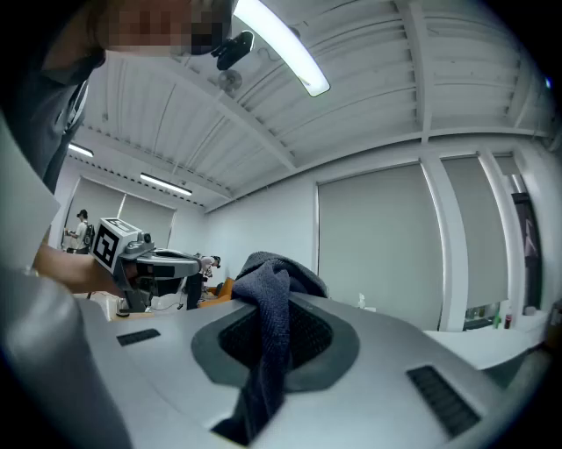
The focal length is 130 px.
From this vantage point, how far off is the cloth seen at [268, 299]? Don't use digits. eight centimetres
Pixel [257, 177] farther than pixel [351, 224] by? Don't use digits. one hundred four centimetres
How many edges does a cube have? Twelve edges
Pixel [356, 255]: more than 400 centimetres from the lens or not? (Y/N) N
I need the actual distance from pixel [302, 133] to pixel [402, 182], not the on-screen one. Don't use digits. one hundred fifty-one centimetres
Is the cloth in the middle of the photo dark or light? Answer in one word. Dark
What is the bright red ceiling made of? The ceiling is white rather than red, with visible beams and panels.
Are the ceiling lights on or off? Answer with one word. On
